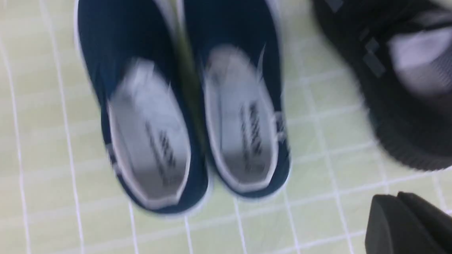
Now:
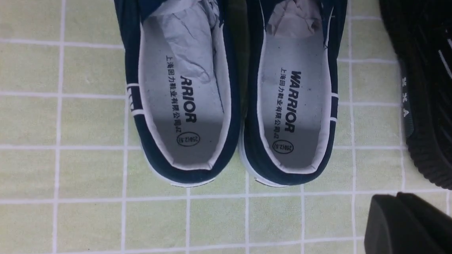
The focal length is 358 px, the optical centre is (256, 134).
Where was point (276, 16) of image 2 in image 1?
[220, 61]
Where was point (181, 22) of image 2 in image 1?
[144, 87]
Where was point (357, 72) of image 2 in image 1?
[316, 86]
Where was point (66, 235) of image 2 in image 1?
out of view
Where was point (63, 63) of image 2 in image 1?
[70, 141]
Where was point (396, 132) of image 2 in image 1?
[364, 129]
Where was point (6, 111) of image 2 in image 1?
[35, 188]
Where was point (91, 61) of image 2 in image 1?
[91, 134]
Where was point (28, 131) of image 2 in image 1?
[54, 200]
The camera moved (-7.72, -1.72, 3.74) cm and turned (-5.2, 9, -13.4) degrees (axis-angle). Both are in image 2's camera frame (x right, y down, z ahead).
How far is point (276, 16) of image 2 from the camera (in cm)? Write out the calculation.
Match in image 1: (220, 61)
Lens distortion: small
Corrected for the turn = (220, 61) rotated by (5.2, -9, 13.4) degrees = (184, 11)
Disparity in x = 184 − 276 = -92 px
Pixels from centre = 184 − 256 = -72 px
Depth = (focal length × move right − pixels from centre × move ahead) ÷ disparity = (358 × (-7.72) − (-72) × 3.74) ÷ (-92) = (-2763.76 − (-269.28)) ÷ (-92) = -2494.48 ÷ (-92) = 27.1 cm
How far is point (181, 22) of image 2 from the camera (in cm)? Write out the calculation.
Match in image 1: (144, 87)
Lens distortion: small
Corrected for the turn = (144, 87) rotated by (5.2, -9, 13.4) degrees = (96, 16)
Disparity in x = 96 − 181 = -85 px
Pixels from centre = 96 − 256 = -160 px
Depth = (focal length × move right − pixels from centre × move ahead) ÷ disparity = (358 × (-7.72) − (-160) × 3.74) ÷ (-85) = (-2763.76 − (-598.4)) ÷ (-85) = -2165.36 ÷ (-85) = 25.5 cm
